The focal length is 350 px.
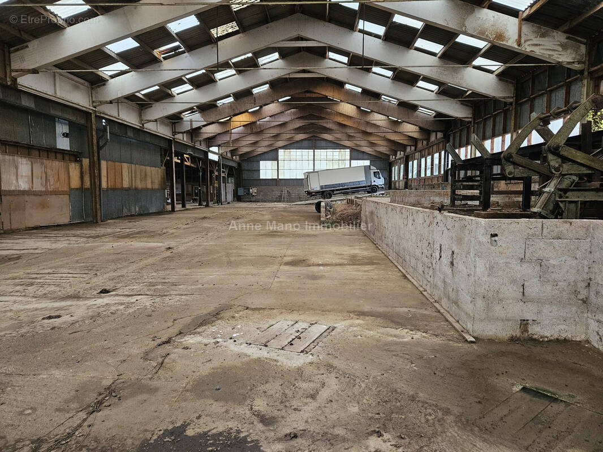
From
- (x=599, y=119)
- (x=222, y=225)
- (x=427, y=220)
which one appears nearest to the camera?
(x=427, y=220)

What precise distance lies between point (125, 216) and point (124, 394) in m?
18.0

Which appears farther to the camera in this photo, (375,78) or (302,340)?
(375,78)

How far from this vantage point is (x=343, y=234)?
11664 millimetres

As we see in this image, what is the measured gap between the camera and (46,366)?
9.65ft

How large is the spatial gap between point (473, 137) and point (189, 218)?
51.1ft

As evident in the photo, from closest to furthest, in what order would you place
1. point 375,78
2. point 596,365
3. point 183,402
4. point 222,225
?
point 183,402, point 596,365, point 222,225, point 375,78

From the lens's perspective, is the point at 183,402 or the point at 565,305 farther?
the point at 565,305

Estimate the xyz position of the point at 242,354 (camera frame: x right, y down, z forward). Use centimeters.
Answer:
(-52, 114, 315)

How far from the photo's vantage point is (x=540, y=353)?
127 inches

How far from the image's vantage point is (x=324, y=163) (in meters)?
41.3

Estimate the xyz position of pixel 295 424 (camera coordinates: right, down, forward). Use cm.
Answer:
(-4, 125, 223)

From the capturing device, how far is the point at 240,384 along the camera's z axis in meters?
2.67

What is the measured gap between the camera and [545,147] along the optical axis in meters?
4.06

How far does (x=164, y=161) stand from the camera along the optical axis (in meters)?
23.6

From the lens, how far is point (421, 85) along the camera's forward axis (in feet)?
62.9

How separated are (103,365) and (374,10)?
14.3 metres

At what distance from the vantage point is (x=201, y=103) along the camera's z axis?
18.7 metres

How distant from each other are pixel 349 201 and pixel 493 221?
1278 cm

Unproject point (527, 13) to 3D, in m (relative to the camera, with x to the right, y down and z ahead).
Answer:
(6.82, -6.43, 10.71)

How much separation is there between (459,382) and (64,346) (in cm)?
349

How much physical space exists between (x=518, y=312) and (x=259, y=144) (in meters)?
37.3
